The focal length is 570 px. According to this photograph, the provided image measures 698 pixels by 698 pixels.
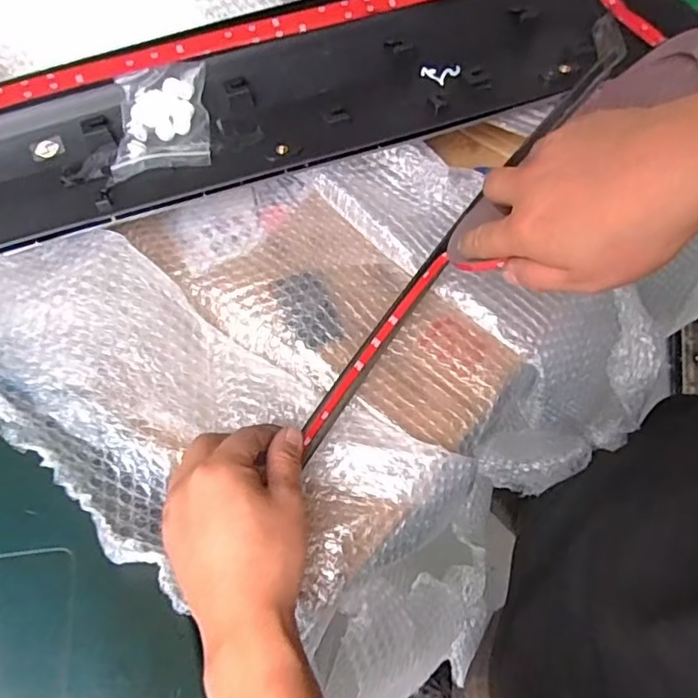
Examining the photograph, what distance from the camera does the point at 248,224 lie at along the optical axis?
1.585 feet

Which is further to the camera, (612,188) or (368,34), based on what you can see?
(368,34)

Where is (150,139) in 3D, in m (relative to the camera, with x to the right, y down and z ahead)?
(-0.167, -0.177, 0.483)

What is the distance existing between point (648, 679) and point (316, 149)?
417 mm

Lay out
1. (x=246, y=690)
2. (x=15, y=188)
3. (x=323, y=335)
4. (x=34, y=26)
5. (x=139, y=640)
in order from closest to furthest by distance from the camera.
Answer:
(x=246, y=690) → (x=139, y=640) → (x=323, y=335) → (x=15, y=188) → (x=34, y=26)

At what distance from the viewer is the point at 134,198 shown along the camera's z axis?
0.45m

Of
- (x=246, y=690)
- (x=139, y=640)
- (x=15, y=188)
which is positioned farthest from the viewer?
(x=15, y=188)

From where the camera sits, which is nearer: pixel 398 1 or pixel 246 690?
pixel 246 690

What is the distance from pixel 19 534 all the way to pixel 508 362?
0.35 meters

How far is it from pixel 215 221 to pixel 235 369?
14.7cm

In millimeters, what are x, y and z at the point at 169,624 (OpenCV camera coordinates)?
(-107, 164, 342)

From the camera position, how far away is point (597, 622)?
312 mm

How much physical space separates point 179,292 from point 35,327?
97mm

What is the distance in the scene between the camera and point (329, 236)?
1.571 ft

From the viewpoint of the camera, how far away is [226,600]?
26.9cm

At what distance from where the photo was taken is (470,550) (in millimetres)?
621

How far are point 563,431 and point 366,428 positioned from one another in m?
0.27

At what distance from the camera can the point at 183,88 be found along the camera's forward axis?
490 millimetres

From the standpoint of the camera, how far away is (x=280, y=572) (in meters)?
0.28

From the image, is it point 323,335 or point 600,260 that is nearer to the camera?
point 600,260

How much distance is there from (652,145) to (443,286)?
0.714 feet

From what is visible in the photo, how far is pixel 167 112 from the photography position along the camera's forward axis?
487 mm

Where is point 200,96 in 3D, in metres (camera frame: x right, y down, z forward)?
(-0.127, -0.216, 0.492)
